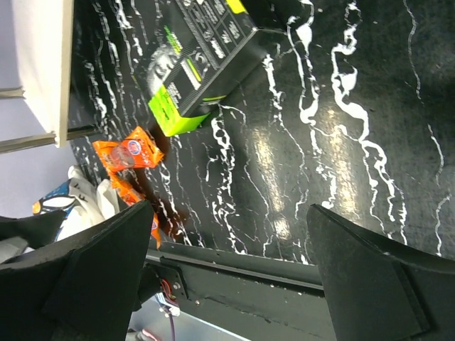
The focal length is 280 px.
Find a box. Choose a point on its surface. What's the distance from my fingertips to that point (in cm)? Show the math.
Where the fingertips would meet: pixel (226, 209), depth ≈ 14.9 cm
Box: pixel (212, 42), depth ≈ 26.8 cm
Ahead = object depth − fingertip depth = 26.8 − 14.9 = 11.9 cm
Right of the fingertips ≈ -1.6 cm
Down from the fingertips ≈ -14.6 cm
Total distance = √(ahead² + right² + down²) = √(11.9² + (-1.6)² + (-14.6)²) = 18.9 cm
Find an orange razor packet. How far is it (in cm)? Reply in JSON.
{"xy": [138, 152], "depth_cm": 47.0}
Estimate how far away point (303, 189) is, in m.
0.316
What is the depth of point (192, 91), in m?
0.305
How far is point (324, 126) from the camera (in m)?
0.278
